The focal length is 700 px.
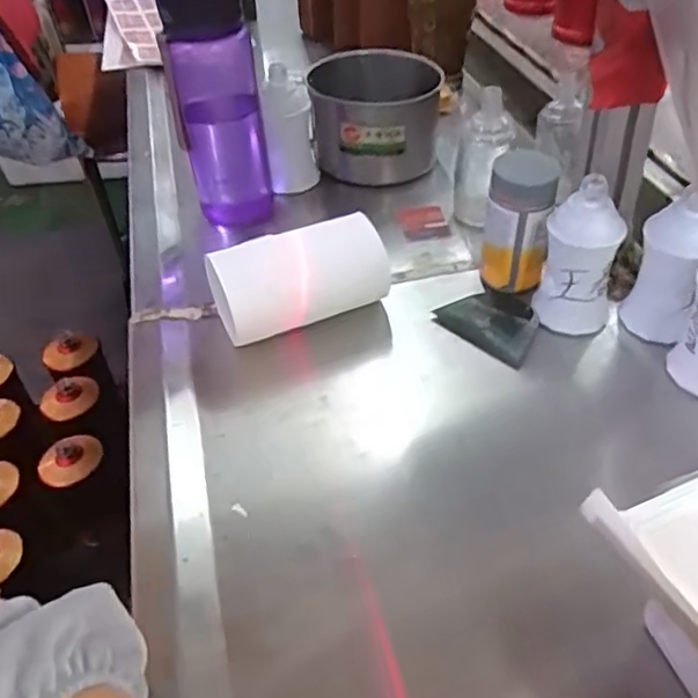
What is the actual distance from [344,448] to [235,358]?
109mm

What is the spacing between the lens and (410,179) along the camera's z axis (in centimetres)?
71.2

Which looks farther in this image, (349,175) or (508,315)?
(349,175)

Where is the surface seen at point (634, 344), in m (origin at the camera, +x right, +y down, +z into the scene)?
(0.220, -0.004, 0.524)

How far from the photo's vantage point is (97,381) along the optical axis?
111.3 cm

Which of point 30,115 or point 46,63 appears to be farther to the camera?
point 46,63

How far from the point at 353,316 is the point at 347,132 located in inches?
8.41

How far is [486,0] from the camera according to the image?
1.04m

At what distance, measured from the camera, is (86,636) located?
0.30 m

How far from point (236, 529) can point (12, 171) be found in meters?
1.95

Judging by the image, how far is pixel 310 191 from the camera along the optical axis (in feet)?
2.35

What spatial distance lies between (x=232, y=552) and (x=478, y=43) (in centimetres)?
69.5

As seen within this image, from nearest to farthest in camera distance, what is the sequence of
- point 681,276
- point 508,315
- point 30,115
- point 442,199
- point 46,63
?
point 681,276 → point 508,315 → point 442,199 → point 30,115 → point 46,63

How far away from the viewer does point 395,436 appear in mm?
550

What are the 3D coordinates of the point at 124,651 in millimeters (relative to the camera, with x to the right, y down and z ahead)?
(-95, 129, 313)

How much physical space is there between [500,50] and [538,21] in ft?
0.63

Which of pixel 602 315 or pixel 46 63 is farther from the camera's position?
pixel 46 63

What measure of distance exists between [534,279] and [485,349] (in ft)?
0.28

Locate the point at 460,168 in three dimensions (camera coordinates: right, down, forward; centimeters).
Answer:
(10.6, -17.2, 65.2)

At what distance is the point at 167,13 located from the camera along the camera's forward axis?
50.7 centimetres

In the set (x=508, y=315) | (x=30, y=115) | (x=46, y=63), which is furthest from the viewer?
(x=46, y=63)

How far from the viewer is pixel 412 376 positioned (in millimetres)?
539

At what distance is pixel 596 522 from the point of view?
0.29 metres
